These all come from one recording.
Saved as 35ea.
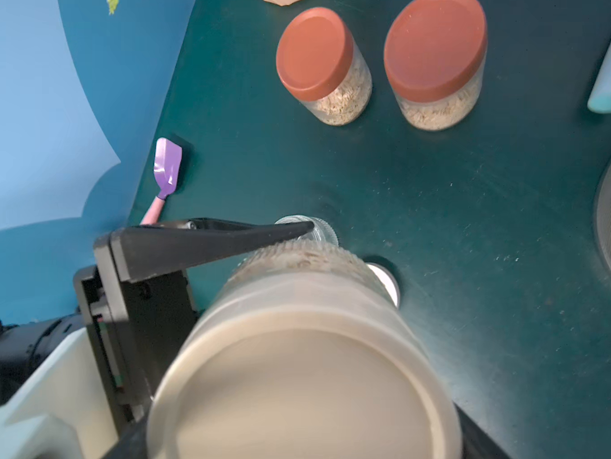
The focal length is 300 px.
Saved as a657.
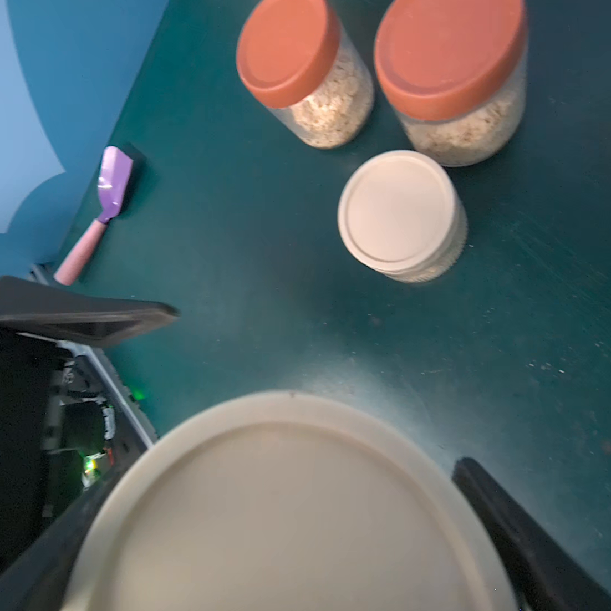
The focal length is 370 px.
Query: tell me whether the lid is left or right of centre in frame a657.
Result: Right
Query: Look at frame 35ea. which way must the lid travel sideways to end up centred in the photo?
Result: Left
